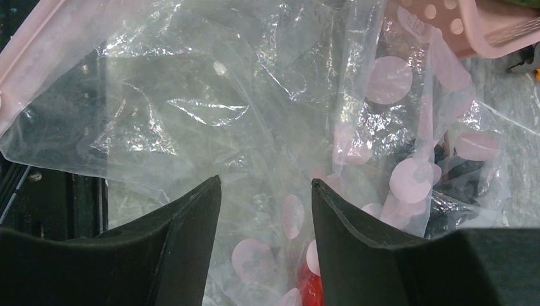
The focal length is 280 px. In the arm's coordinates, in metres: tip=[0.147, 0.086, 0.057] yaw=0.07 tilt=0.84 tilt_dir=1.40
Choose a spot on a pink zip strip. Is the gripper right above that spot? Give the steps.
Pink zip strip: pixel (34, 41)
Where the gripper would land: (247, 172)
Gap right in the picture ≈ -0.094 m
Gap up in the picture ≈ 0.063 m
Picture right, in the arm's axes = (cos(yaw), sin(yaw)) = (cos(0.07), sin(0.07)) = (0.998, 0.070)
Picture up, in the arm's axes = (-sin(yaw), cos(yaw)) = (-0.070, 0.998)
Move = gap right × picture right + gap up × picture up = -0.094 × (0.998, 0.070) + 0.063 × (-0.070, 0.998) = (-0.098, 0.056) m
Target = tip + move = (0.147, 0.086) + (-0.098, 0.056) = (0.049, 0.142) m
Length of the move = √((-0.098)² + 0.056²) = 0.113 m
Lined up (within 0.02 m)? 0.113 ≥ 0.02, so no
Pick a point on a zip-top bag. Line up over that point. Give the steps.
Zip-top bag: pixel (191, 108)
Where the gripper would land: (247, 172)
Gap right in the picture ≈ -0.040 m
Gap up in the picture ≈ 0.045 m
Picture right, in the arm's axes = (cos(yaw), sin(yaw)) = (cos(0.07), sin(0.07)) = (0.998, 0.070)
Picture up, in the arm's axes = (-sin(yaw), cos(yaw)) = (-0.070, 0.998)
Move = gap right × picture right + gap up × picture up = -0.040 × (0.998, 0.070) + 0.045 × (-0.070, 0.998) = (-0.043, 0.042) m
Target = tip + move = (0.147, 0.086) + (-0.043, 0.042) = (0.104, 0.128) m
Length of the move = √((-0.043)² + 0.042²) = 0.060 m
Lined up before the move (within 0.02 m)? 0.060 ≥ 0.02, so no
